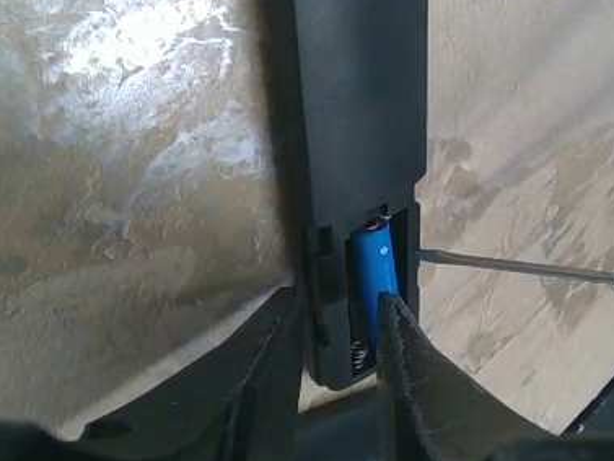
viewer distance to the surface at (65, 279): 12.8 cm
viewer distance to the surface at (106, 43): 11.4 cm
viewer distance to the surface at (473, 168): 18.8 cm
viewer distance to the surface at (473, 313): 22.1 cm
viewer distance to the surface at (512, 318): 24.0 cm
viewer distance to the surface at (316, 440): 18.7 cm
